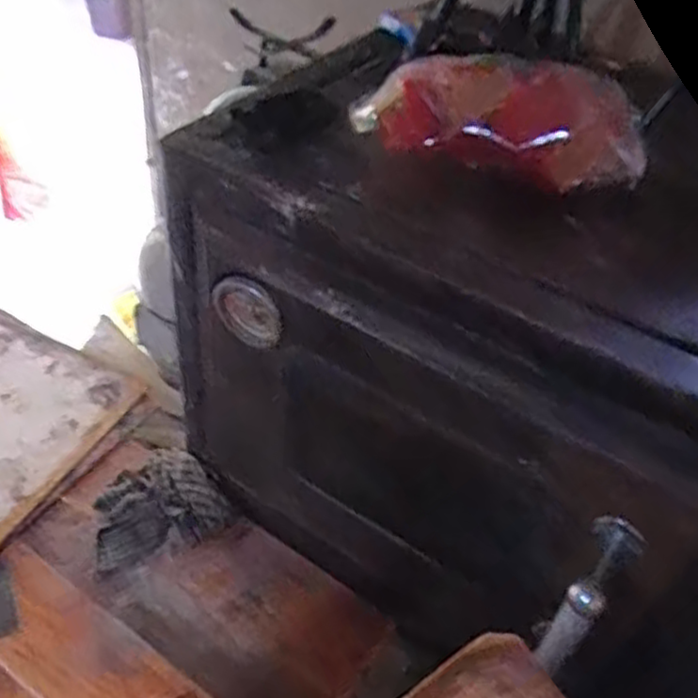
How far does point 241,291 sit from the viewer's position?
0.703m

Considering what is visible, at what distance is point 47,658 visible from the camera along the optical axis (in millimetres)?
863

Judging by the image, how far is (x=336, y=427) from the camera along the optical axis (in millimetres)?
834

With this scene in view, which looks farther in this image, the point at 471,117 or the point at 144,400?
the point at 144,400

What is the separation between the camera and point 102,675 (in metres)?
0.858

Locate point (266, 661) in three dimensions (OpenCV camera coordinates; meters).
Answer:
(-0.097, 0.369, 0.876)

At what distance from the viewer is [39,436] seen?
41.20 inches

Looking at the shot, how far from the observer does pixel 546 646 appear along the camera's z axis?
2.022 ft

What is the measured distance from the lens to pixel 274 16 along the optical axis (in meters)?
1.289

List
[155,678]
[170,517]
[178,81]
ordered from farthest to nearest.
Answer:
[178,81] > [170,517] > [155,678]

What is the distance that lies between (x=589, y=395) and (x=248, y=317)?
1.079 ft

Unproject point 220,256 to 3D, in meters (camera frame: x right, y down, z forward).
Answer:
(-0.127, -0.091, 0.731)

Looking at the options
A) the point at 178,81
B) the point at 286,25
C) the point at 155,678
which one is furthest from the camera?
the point at 178,81

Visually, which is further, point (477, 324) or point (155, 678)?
point (155, 678)

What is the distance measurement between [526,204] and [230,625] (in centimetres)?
61.0

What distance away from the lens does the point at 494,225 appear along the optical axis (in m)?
0.665

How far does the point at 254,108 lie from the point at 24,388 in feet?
2.053

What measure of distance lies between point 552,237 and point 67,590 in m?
0.713

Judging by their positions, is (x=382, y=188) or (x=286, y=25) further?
(x=286, y=25)

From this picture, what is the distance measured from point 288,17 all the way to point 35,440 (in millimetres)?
830

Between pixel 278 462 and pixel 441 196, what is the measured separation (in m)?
0.389

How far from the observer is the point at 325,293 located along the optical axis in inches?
26.25

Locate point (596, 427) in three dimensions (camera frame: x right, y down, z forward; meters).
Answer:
(0.205, 0.065, 0.615)
